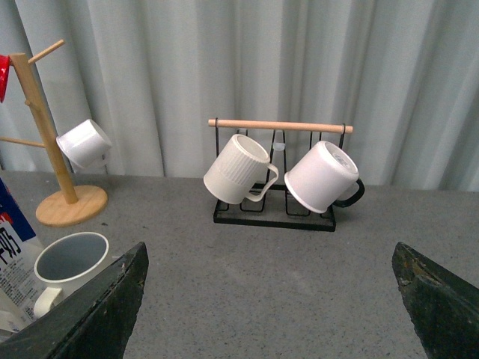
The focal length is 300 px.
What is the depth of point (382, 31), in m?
0.553
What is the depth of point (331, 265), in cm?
46.7
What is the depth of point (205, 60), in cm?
56.1
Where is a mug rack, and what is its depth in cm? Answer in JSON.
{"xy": [278, 209], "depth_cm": 59.2}
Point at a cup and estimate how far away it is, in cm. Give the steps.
Position in the image: (242, 162)
Edge pixels: (223, 201), (261, 147)
Size in pixels = √((261 − 223)² + (201 − 147)²) = 66 px
Physical size ≈ 11.2 cm
Distance = focal length × physical size / size in pixels = 300 × 11.2 / 66 = 50.9 cm
